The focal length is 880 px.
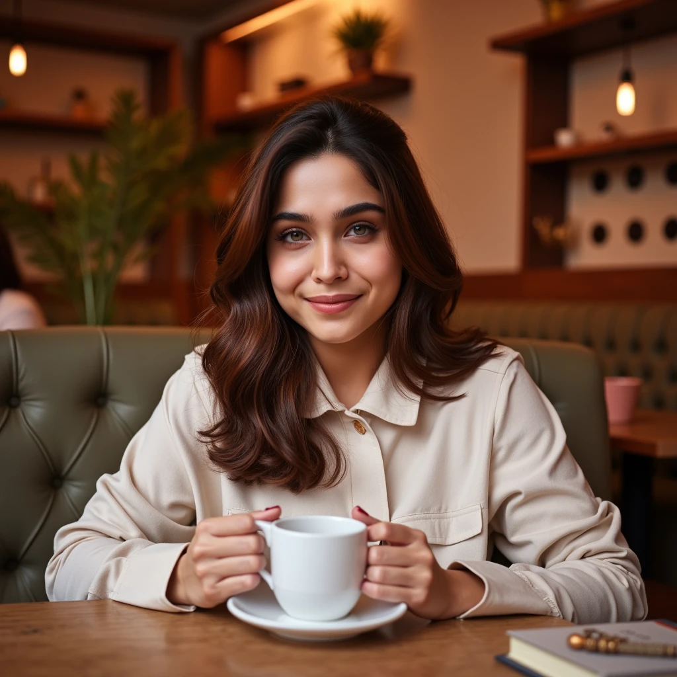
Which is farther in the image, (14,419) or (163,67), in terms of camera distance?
(163,67)

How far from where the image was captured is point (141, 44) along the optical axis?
7.02 m

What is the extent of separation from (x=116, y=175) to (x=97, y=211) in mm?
208

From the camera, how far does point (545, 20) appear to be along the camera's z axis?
4371 millimetres

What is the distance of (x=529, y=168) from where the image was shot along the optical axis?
4.57 meters

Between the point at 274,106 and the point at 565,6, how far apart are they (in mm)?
2545

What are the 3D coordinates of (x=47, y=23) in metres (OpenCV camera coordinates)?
(-2.18, -2.36, 6.59)

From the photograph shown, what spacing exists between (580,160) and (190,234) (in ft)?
12.6

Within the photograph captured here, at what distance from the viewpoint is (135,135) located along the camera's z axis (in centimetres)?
436

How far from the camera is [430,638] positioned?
35.0 inches

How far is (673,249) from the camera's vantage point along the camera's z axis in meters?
4.11

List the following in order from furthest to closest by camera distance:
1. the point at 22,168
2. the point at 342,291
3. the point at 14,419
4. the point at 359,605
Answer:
the point at 22,168 > the point at 14,419 > the point at 342,291 > the point at 359,605

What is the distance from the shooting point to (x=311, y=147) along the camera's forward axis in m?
1.35

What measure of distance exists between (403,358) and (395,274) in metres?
0.14

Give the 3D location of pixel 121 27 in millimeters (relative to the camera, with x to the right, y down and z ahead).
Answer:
(-1784, -2556, 7227)

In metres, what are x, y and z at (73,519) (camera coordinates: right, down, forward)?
(-0.47, 0.32, 1.55)

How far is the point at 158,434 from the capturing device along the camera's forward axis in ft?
4.43

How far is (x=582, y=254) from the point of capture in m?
4.62

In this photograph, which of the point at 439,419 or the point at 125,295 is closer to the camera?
the point at 439,419

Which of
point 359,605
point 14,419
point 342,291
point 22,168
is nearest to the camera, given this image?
point 359,605

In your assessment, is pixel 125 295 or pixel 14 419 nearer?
pixel 14 419

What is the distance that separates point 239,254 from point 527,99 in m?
3.54

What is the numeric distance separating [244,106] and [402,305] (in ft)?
18.8
